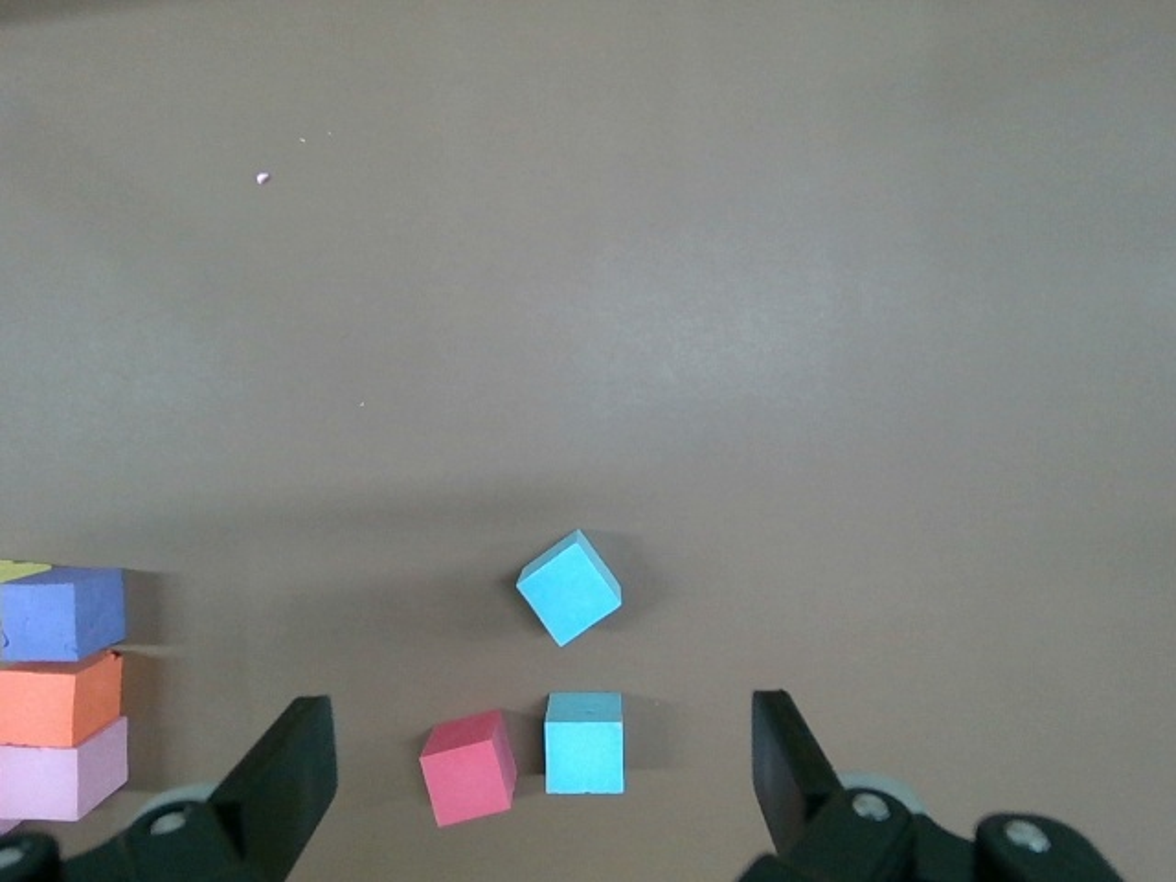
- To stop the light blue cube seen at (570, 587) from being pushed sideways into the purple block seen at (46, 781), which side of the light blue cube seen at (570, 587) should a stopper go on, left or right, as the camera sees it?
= left
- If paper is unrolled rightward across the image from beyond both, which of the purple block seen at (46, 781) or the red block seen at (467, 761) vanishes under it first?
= the purple block
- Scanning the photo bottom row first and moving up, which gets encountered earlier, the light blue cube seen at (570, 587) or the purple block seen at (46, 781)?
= the purple block
